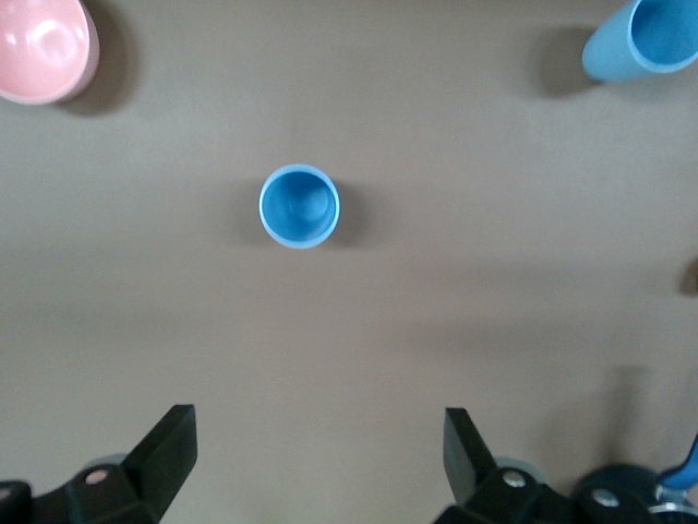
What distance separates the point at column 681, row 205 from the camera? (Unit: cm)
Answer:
approximately 52.1 cm
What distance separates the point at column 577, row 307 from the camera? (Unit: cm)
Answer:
approximately 54.7 cm
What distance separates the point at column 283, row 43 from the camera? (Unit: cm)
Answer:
approximately 48.2 cm
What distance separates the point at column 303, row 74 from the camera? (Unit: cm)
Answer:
approximately 48.9 cm
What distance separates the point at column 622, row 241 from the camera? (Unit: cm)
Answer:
approximately 53.0 cm
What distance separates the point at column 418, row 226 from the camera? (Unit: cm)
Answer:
approximately 52.5 cm
